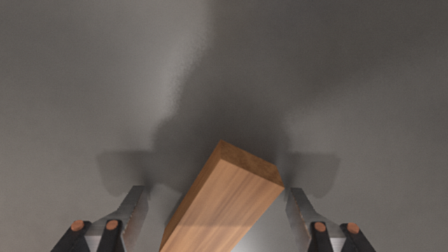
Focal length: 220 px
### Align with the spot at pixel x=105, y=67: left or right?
left

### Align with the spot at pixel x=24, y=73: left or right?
left

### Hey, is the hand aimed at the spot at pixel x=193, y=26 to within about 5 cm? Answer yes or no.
no

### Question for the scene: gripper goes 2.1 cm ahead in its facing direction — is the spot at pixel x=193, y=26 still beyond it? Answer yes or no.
no

